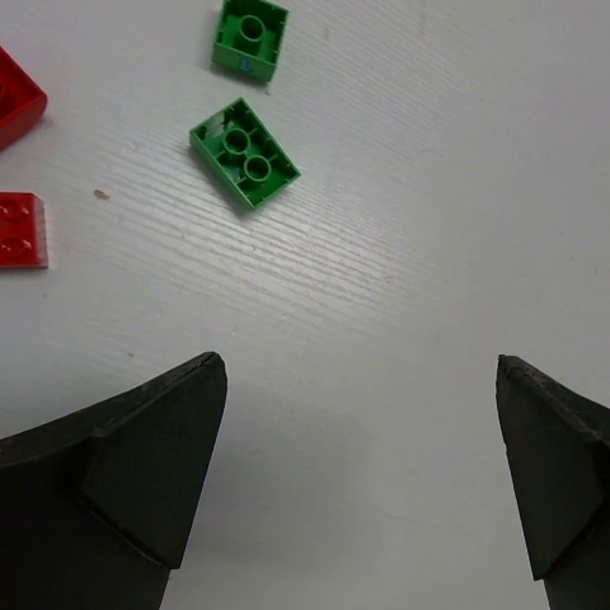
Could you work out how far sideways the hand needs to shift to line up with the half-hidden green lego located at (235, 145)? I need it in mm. left: 68 millimetres
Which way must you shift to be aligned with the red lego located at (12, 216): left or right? left
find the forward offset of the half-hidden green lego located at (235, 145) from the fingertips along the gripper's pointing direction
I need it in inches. 5.6 inches
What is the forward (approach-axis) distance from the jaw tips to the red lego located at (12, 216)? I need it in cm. 8.2 centimetres
